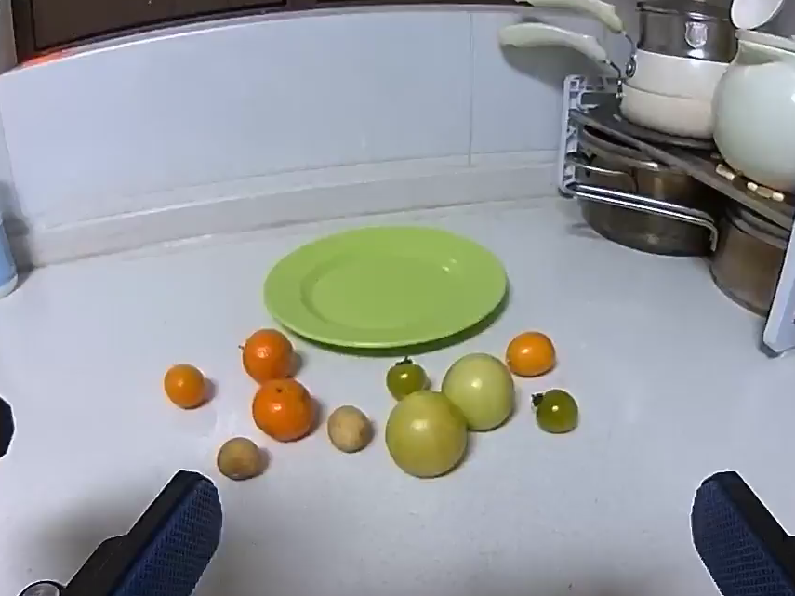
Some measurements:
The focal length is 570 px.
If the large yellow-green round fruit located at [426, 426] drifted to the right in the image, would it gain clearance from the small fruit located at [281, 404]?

yes

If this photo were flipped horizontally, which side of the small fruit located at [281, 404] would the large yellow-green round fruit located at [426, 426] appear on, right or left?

left

